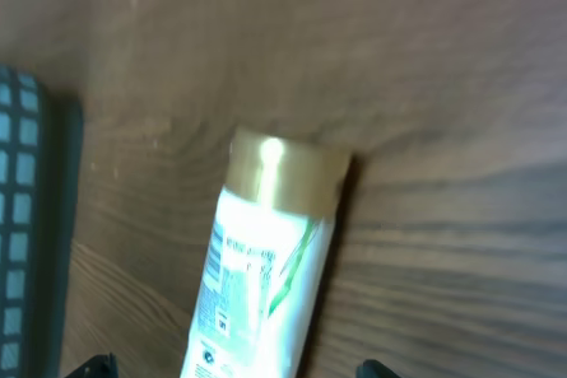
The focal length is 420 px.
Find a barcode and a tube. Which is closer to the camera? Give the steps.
Barcode: at (217, 241), depth ≈ 18.3 cm
Tube: at (273, 227), depth ≈ 16.2 cm
Comparison: 16.2 < 18.3
Closer to the camera: tube
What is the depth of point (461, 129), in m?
0.147
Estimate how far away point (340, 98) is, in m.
0.185
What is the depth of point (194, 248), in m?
0.263
